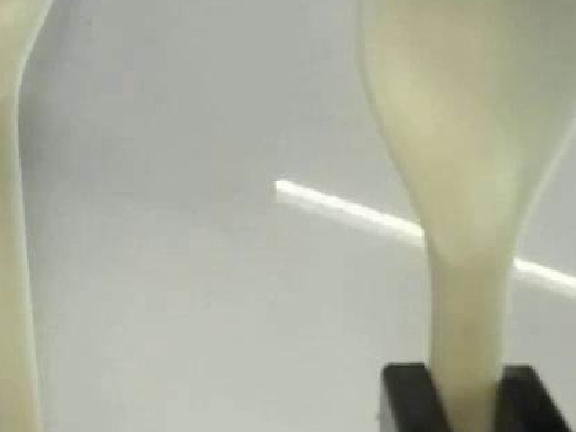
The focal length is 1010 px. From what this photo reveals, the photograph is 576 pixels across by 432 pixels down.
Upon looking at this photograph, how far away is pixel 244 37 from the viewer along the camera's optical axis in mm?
250

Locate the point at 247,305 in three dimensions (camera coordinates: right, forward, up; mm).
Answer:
(-11, 267, -24)

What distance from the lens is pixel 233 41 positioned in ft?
0.819

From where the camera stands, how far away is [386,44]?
165 mm

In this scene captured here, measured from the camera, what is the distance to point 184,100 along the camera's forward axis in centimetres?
25.0

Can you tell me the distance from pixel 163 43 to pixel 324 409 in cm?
10.9

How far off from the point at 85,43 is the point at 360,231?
8.5cm

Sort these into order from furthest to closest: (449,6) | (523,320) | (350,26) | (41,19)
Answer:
(523,320), (350,26), (41,19), (449,6)

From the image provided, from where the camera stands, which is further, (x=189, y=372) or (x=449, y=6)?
(x=189, y=372)

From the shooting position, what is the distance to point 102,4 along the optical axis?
0.241 m

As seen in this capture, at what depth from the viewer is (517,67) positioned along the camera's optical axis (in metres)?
0.163

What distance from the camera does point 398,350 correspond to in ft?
0.918

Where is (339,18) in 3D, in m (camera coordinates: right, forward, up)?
(0.013, 0.253, 0.048)

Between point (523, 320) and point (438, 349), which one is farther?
point (523, 320)

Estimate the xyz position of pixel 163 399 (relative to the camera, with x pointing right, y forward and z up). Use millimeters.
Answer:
(-34, 268, -50)

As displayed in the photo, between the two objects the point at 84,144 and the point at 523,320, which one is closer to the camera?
the point at 84,144

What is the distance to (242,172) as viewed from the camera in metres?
0.258

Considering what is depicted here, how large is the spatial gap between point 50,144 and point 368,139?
0.080m

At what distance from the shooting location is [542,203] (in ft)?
0.910

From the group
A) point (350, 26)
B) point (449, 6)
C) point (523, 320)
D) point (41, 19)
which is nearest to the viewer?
point (449, 6)

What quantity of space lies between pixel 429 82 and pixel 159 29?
99 millimetres

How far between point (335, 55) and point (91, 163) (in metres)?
0.066

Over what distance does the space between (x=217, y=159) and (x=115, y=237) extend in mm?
32
